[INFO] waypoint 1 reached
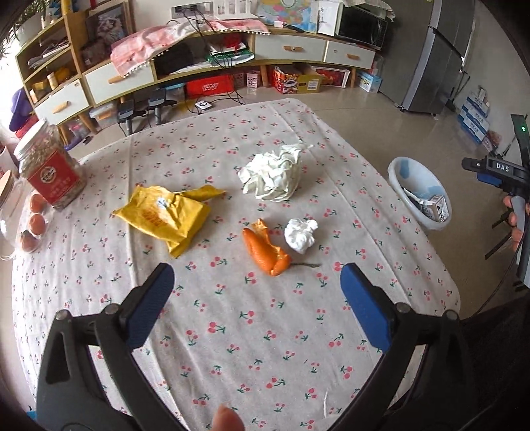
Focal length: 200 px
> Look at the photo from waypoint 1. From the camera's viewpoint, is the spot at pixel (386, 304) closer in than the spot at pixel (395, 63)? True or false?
true
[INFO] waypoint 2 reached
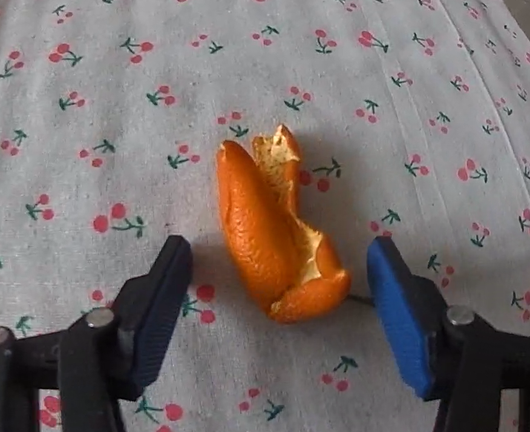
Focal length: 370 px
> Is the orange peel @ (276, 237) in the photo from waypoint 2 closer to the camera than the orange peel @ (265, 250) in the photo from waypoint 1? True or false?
true
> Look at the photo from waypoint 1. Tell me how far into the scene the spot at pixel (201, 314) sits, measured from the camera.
about 19.0 cm
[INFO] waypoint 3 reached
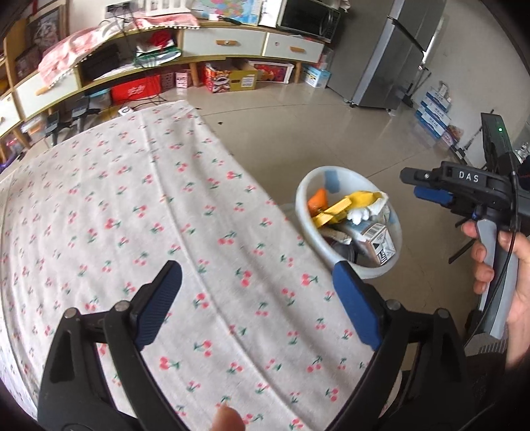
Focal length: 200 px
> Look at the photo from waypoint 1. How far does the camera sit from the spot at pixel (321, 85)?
about 122.4 cm
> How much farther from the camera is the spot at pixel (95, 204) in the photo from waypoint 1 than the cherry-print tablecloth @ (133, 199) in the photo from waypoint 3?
5.2 cm
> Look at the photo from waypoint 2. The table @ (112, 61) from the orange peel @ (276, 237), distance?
about 10.7 cm
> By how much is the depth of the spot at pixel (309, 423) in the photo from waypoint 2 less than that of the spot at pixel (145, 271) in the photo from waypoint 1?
9.3 cm
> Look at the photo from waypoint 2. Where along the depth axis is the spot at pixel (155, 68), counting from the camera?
about 14.9 cm
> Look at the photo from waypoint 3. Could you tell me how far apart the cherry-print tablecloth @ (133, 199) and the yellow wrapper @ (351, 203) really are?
about 27.0 cm
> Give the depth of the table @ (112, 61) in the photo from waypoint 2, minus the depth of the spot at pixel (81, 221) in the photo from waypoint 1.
-8.8 cm
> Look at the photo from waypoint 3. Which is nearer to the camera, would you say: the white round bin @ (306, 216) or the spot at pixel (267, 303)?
the spot at pixel (267, 303)
